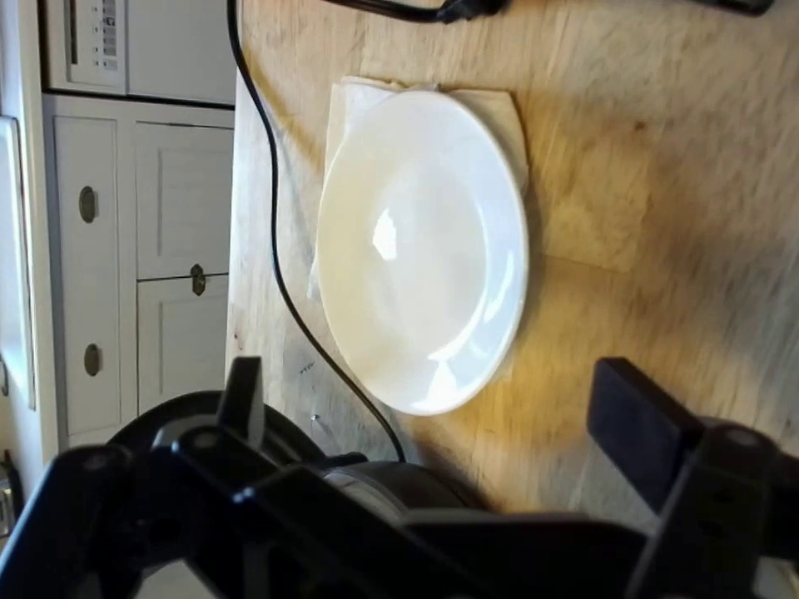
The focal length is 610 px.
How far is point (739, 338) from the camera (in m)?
0.22
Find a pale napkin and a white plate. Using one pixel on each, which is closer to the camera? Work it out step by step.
Pale napkin: at (505, 112), depth ~ 28.3 cm
White plate: at (422, 249), depth ~ 34.2 cm
Comparison: 28.3 < 34.2
Answer: pale napkin
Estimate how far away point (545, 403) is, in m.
0.29
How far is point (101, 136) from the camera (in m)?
1.30
